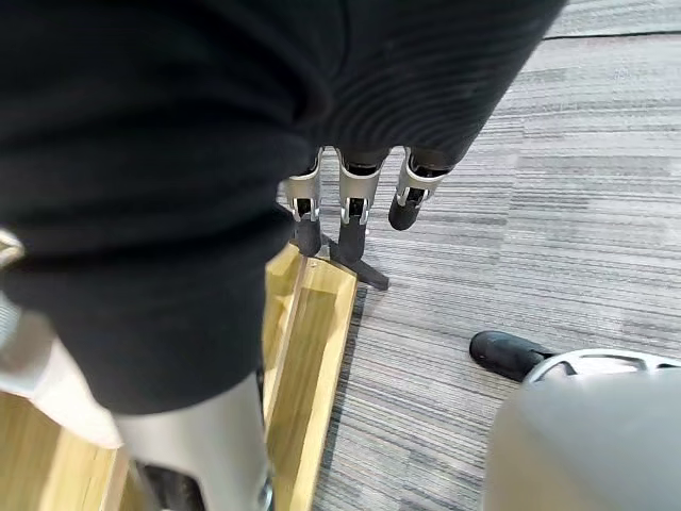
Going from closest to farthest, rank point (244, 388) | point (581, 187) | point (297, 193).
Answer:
point (244, 388)
point (297, 193)
point (581, 187)

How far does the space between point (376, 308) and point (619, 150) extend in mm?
465

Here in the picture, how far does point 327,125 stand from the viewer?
63mm

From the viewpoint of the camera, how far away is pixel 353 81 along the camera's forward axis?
0.178 feet

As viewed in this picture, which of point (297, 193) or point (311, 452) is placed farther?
point (311, 452)

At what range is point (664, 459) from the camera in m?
0.111

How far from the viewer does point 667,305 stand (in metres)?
0.436

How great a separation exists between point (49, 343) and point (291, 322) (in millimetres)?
232

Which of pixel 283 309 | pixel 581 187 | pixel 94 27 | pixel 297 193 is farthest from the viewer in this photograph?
pixel 581 187

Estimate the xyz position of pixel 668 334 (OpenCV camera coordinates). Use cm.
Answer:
(46.0, 9.5, 42.9)

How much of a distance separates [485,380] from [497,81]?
0.552m

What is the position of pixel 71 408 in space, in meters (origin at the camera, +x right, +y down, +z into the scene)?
(-0.185, 0.102, 0.226)

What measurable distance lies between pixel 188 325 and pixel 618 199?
2.100ft

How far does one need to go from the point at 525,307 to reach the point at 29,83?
0.595m

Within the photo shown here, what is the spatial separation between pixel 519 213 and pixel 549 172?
8.0 cm

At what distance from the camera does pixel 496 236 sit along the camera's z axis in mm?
552

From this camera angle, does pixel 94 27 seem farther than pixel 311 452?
No

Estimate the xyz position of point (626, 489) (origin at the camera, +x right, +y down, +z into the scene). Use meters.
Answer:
(0.101, 0.077, 0.107)

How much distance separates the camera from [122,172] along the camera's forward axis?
38 mm

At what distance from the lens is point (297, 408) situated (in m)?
0.544

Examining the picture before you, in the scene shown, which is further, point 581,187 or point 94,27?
point 581,187

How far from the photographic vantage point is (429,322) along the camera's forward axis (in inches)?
22.68

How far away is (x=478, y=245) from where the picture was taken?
562mm
